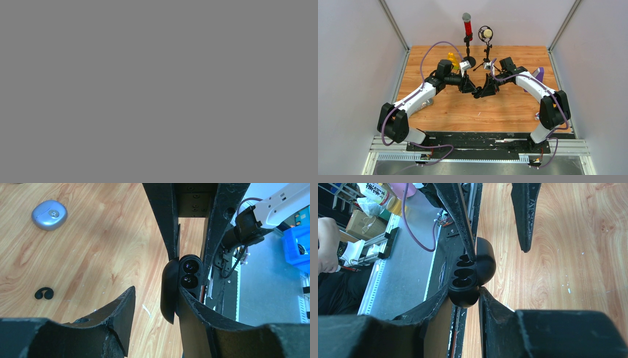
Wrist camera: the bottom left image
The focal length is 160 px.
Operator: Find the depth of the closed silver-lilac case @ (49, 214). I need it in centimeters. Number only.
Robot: 28.9
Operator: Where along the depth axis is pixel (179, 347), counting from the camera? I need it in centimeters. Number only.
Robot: 35.5
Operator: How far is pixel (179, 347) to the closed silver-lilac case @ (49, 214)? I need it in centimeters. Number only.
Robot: 37.8
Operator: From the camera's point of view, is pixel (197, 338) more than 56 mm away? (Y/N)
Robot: Y
